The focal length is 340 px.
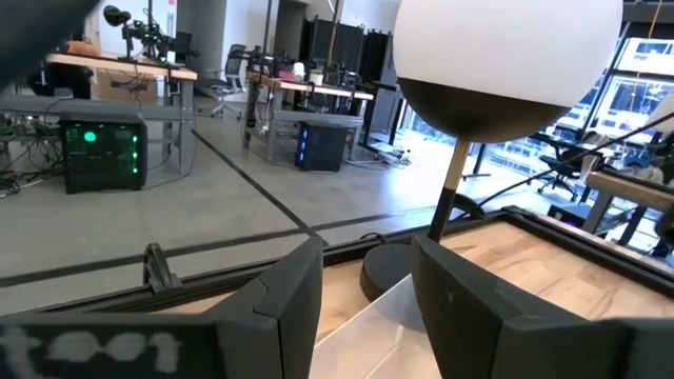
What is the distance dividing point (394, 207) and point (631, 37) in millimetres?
2741

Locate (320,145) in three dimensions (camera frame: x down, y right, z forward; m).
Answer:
(-0.497, -0.195, 3.606)

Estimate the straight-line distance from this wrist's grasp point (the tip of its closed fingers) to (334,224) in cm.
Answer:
249.7

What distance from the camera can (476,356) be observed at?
0.221 feet

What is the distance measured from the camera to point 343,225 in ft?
8.55

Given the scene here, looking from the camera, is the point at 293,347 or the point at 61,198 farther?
the point at 61,198

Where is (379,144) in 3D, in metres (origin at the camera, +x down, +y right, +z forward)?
(-0.682, 0.572, 4.837)

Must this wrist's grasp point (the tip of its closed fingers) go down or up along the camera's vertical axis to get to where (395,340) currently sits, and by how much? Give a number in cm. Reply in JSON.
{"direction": "down", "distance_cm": 13.2}

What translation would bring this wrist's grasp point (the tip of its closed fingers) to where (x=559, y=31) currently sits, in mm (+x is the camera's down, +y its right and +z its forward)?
(-139, 154, 141)

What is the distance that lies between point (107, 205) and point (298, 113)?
76.47 inches

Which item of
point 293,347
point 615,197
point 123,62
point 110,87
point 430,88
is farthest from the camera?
point 110,87

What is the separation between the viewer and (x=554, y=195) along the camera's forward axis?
9.757ft

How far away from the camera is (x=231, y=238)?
6.959 feet

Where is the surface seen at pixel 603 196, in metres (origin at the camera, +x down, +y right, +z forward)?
(0.017, 1.312, 1.672)

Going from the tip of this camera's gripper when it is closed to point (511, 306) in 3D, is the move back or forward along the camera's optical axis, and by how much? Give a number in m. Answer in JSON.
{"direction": "back", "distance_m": 0.047}

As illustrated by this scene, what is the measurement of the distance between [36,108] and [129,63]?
624 mm

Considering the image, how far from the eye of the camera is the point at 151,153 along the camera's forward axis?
10.122 ft

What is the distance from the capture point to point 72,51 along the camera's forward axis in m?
2.19

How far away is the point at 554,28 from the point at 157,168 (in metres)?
3.15

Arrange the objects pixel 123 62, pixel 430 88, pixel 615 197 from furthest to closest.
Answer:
1. pixel 123 62
2. pixel 615 197
3. pixel 430 88

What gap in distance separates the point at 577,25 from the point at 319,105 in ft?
12.50

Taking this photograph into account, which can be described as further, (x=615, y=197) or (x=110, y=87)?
(x=110, y=87)

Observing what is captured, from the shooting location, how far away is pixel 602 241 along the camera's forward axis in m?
0.71

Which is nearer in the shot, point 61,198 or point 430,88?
point 430,88

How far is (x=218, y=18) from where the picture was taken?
15.233 feet

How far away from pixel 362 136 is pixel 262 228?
9.460 feet

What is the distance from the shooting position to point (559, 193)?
3114 millimetres
